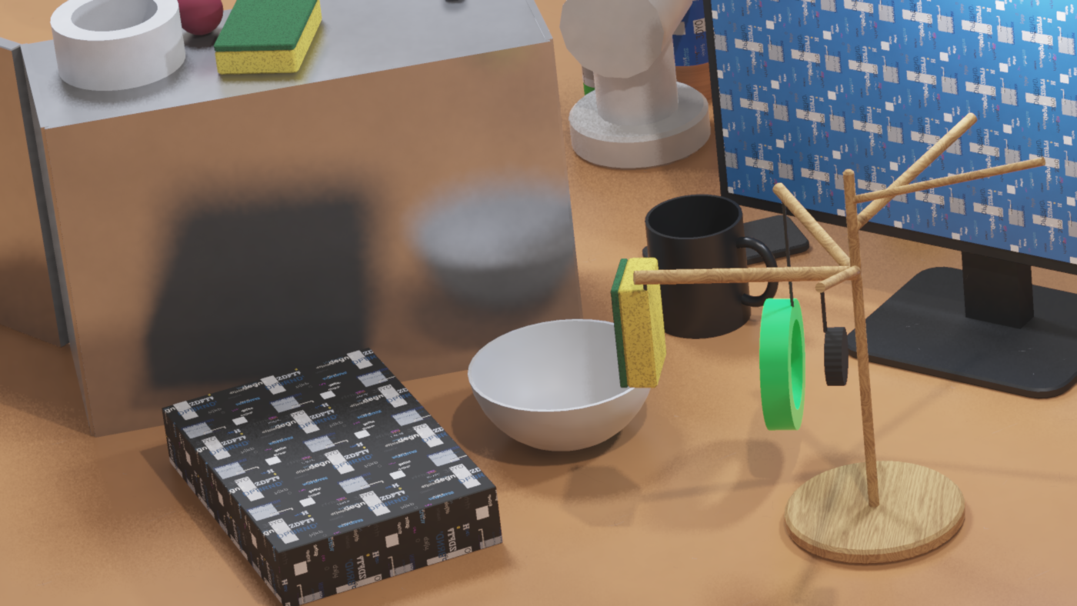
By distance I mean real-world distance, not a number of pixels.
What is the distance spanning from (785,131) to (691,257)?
139mm

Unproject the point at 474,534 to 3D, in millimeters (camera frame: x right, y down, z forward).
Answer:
(-53, 192, 3984)

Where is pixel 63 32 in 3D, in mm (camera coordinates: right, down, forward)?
(-409, -233, 4143)

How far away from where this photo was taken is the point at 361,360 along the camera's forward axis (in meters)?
4.190

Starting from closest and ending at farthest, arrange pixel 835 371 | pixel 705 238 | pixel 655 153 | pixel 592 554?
pixel 835 371
pixel 592 554
pixel 705 238
pixel 655 153

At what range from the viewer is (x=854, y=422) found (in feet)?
13.512

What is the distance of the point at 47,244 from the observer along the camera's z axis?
4.333 m

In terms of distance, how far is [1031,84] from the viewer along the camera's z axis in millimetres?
4076

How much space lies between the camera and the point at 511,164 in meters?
4.188

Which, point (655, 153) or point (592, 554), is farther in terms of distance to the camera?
point (655, 153)

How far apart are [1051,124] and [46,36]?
4.349ft

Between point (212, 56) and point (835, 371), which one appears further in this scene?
point (212, 56)

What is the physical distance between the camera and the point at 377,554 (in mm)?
3953

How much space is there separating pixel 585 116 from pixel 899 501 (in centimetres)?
78.1

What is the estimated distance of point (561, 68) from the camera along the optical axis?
15.767 ft

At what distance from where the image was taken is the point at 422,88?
413.9cm

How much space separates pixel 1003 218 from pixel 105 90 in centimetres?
78.3
